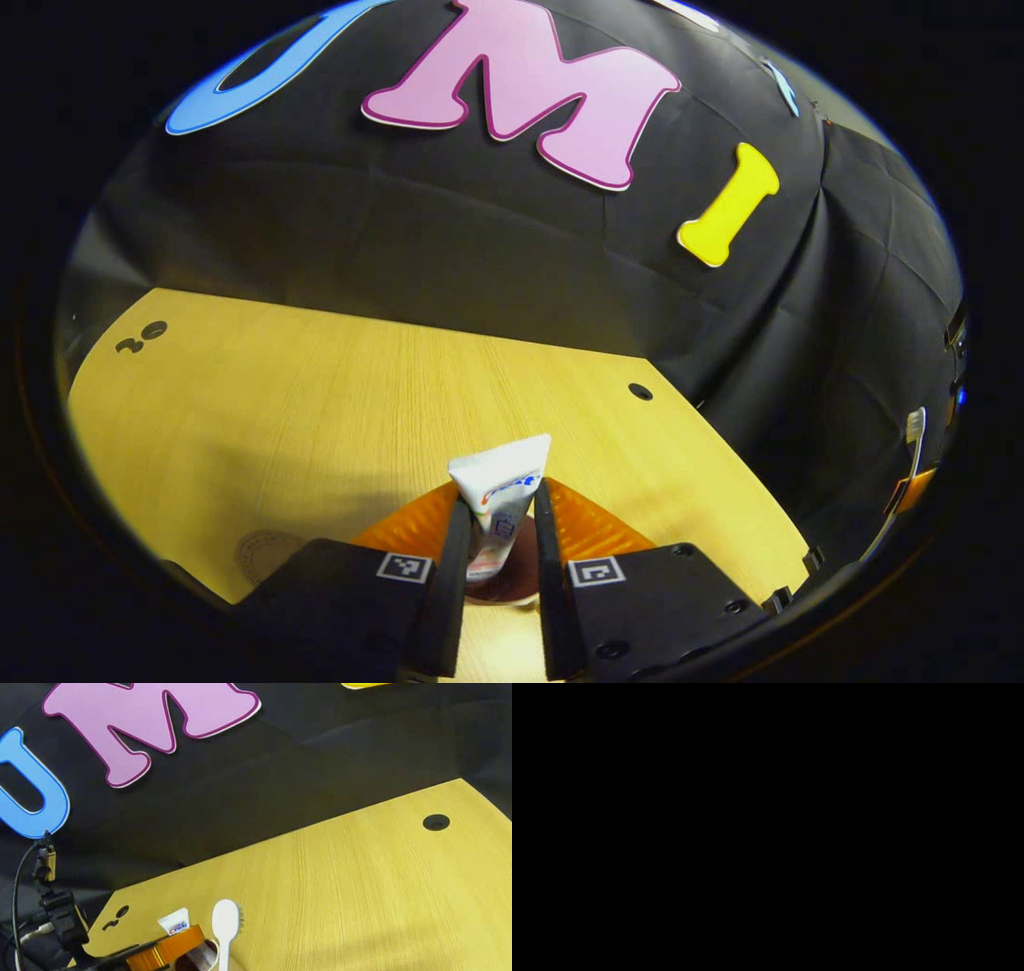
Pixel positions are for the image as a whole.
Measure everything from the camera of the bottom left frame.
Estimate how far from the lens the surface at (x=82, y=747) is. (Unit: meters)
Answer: About 0.510 m
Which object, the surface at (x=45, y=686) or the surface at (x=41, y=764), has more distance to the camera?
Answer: The surface at (x=41, y=764)
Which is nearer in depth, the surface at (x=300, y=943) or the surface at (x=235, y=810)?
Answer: The surface at (x=300, y=943)
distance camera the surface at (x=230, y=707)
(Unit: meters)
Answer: About 0.485 m
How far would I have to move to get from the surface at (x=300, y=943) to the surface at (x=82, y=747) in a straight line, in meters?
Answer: About 0.588 m
